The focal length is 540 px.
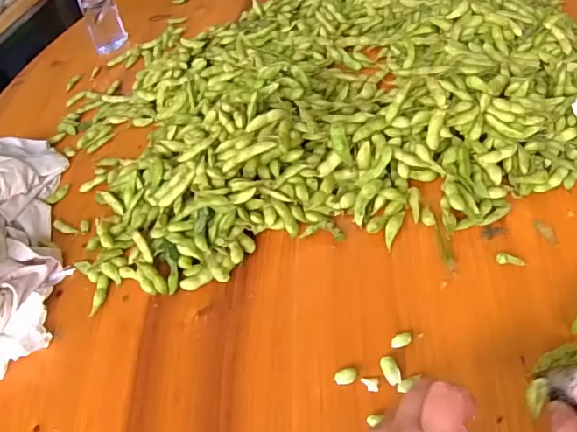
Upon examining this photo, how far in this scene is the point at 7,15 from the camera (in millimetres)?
1262

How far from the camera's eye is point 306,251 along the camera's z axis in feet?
1.554

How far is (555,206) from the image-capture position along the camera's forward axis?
1.457 feet

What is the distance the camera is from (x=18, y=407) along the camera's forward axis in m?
0.432
